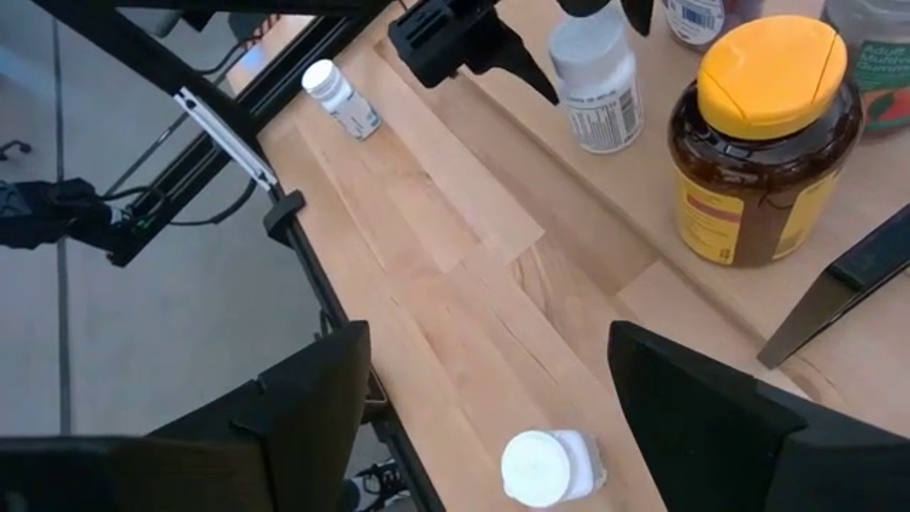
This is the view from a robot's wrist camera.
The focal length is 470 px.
Is the white cap at (535, 468) at a smaller or larger distance from the camera than the round yellow cap at (772, 68)? Say closer or farther. farther
Toward which side of the frame must the small white bottle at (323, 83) be moved to get to the white cap at (535, 468)? Say left or right. right
Would the small white bottle be narrow enough for fingers opened to 20mm? Reply YES or NO. NO
If the white cap at (535, 468) were slid to the round yellow cap at (772, 68), which way would it move in the image, down or up? up
To get to the small white bottle, must the round yellow cap at (772, 68) move right or left in the picture? left
Is the round yellow cap at (772, 68) farther from or closer to the camera than the small white bottle? State which. closer
The direction from the white cap at (535, 468) to the small white bottle in the image: down or up? up
